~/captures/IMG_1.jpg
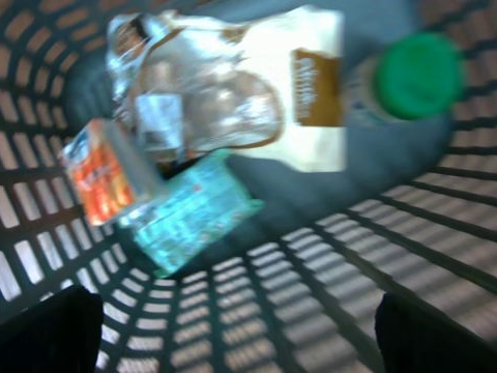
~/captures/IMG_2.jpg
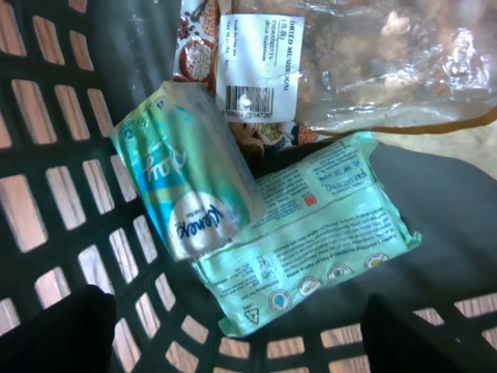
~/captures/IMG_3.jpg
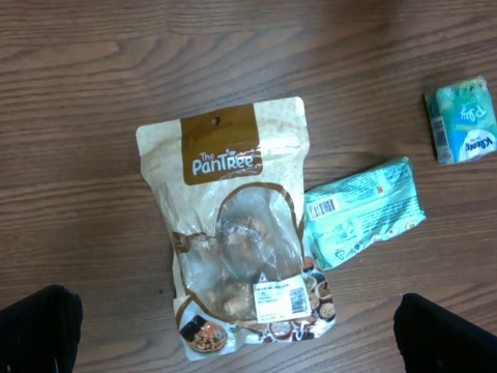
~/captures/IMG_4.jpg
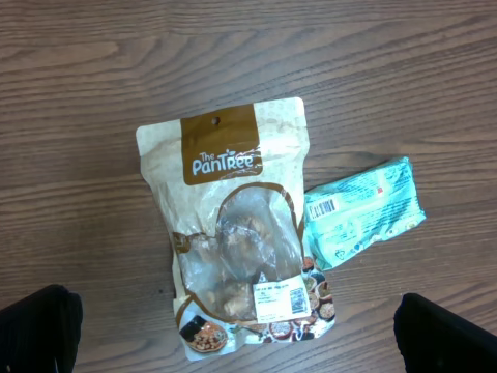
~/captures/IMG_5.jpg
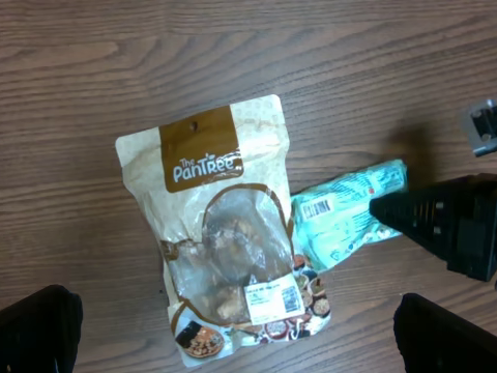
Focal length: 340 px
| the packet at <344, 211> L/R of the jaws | Right |
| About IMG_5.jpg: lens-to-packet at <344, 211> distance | 32 centimeters |
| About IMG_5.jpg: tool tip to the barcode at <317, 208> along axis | 21 centimeters |
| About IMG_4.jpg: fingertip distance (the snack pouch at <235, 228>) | 20 centimeters |
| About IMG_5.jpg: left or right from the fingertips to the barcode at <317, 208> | Right |
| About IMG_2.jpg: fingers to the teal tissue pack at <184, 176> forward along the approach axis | 7 centimeters |
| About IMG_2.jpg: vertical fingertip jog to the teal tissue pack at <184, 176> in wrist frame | 1 centimeter up |
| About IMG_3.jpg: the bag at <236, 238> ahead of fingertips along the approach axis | 18 centimeters |
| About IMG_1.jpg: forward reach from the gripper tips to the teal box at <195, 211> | 20 centimeters |
